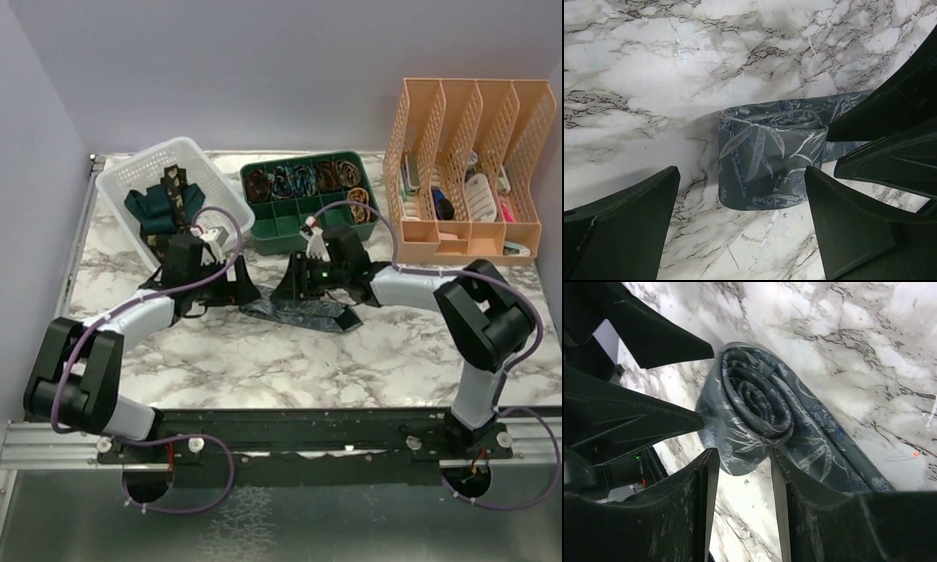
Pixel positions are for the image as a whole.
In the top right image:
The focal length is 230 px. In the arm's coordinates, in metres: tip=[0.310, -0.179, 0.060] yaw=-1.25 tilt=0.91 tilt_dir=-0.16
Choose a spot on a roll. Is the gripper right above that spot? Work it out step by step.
Roll: at (765, 166)
Spot straight below the gripper: (742, 171)
Gap right in the picture: about 0.012 m
Gap up in the picture: about 0.003 m
Picture right, in the arm's axes = (cos(yaw), sin(yaw)) = (cos(-1.25), sin(-1.25)) = (0.315, -0.949)
Picture up, in the arm's axes = (-sin(yaw), cos(yaw)) = (0.949, 0.315)
Move = gap right * picture right + gap up * picture up = 0.012 * (0.315, -0.949) + 0.003 * (0.949, 0.315) = (0.007, -0.010) m
Target = tip + move = (0.310, -0.179) + (0.007, -0.010) = (0.317, -0.189) m
Length of the move = sqrt(0.007^2 + (-0.010)^2) = 0.012 m
Lined up (within 0.02 m)? 0.012 < 0.02, so yes
